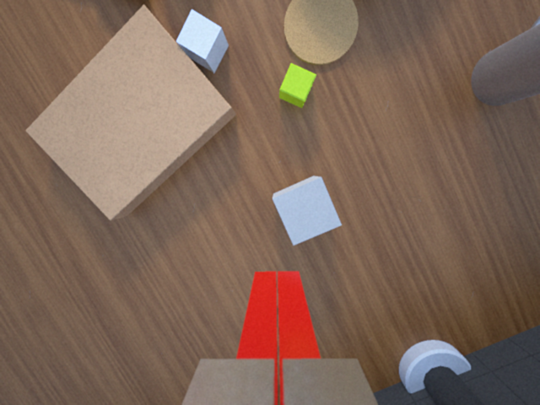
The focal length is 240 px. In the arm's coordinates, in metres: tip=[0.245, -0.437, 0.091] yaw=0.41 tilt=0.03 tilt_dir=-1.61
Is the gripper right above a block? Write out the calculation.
Block: pixel (306, 209)
Spot straight below the gripper: (277, 226)
Offset right in the image ≈ 0.032 m
Offset up in the image ≈ 0.031 m
Image right, in the arm's axes = (cos(yaw), sin(yaw)) = (cos(0.41), sin(0.41)) = (0.917, 0.399)
Image up, in the arm's axes = (-sin(yaw), cos(yaw)) = (-0.399, 0.917)
Move = offset right * image right + offset up * image up = 0.032 * (0.917, 0.399) + 0.031 * (-0.399, 0.917) = (0.017, 0.041) m
New position = tip + move = (0.245, -0.437) + (0.017, 0.041) = (0.262, -0.396) m
Length of the move = sqrt(0.017^2 + 0.041^2) = 0.044 m
Lined up (within 0.02 m)? 0.044 >= 0.02, so no
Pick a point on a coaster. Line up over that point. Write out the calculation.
Coaster: pixel (321, 29)
Spot straight below the gripper: (277, 226)
Offset right in the image ≈ 0.056 m
Offset up in the image ≈ 0.239 m
Image right, in the arm's axes = (cos(yaw), sin(yaw)) = (cos(0.41), sin(0.41)) = (0.917, 0.399)
Image up, in the arm's axes = (-sin(yaw), cos(yaw)) = (-0.399, 0.917)
Move = offset right * image right + offset up * image up = 0.056 * (0.917, 0.399) + 0.239 * (-0.399, 0.917) = (-0.044, 0.242) m
New position = tip + move = (0.245, -0.437) + (-0.044, 0.242) = (0.201, -0.195) m
Length of the move = sqrt((-0.044)^2 + 0.242^2) = 0.246 m
Already lined up (within 0.02 m)? 0.246 >= 0.02, so no
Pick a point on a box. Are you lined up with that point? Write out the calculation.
Box: pixel (131, 117)
Spot straight below the gripper: (277, 226)
Offset right in the image ≈ -0.167 m
Offset up in the image ≈ 0.139 m
Image right, in the arm's axes = (cos(yaw), sin(yaw)) = (cos(0.41), sin(0.41)) = (0.917, 0.399)
Image up, in the arm's axes = (-sin(yaw), cos(yaw)) = (-0.399, 0.917)
Move = offset right * image right + offset up * image up = -0.167 * (0.917, 0.399) + 0.139 * (-0.399, 0.917) = (-0.209, 0.061) m
New position = tip + move = (0.245, -0.437) + (-0.209, 0.061) = (0.036, -0.376) m
Length of the move = sqrt((-0.209)^2 + 0.061^2) = 0.218 m
Lined up (within 0.02 m)? 0.218 >= 0.02, so no
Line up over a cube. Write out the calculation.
Cube: pixel (296, 85)
Spot straight below the gripper: (277, 226)
Offset right in the image ≈ 0.024 m
Offset up in the image ≈ 0.168 m
Image right, in the arm's axes = (cos(yaw), sin(yaw)) = (cos(0.41), sin(0.41)) = (0.917, 0.399)
Image up, in the arm's axes = (-sin(yaw), cos(yaw)) = (-0.399, 0.917)
Move = offset right * image right + offset up * image up = 0.024 * (0.917, 0.399) + 0.168 * (-0.399, 0.917) = (-0.045, 0.164) m
New position = tip + move = (0.245, -0.437) + (-0.045, 0.164) = (0.200, -0.273) m
Length of the move = sqrt((-0.045)^2 + 0.164^2) = 0.170 m
Already lined up (within 0.02 m)? 0.170 >= 0.02, so no
